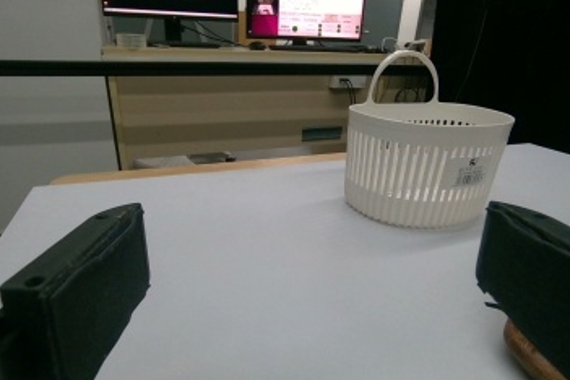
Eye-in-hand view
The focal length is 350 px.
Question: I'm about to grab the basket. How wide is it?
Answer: roughly 14.4 cm

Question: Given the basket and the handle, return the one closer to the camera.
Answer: the basket

